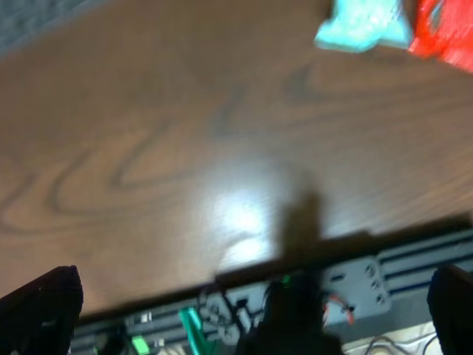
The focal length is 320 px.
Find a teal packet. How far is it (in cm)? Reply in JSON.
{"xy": [369, 23], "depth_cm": 26.2}
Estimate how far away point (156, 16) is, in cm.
32.3
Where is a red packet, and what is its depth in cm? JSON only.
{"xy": [469, 30], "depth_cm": 26.0}
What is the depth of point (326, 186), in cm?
34.2
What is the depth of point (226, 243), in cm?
38.0
